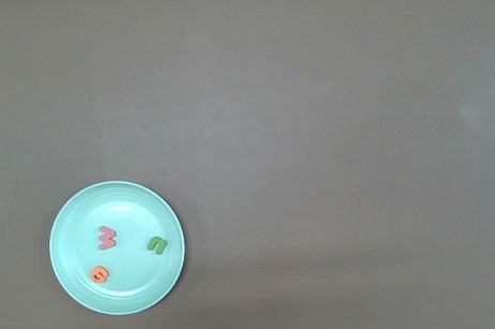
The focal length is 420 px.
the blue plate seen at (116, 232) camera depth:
633 mm
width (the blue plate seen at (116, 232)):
198 mm
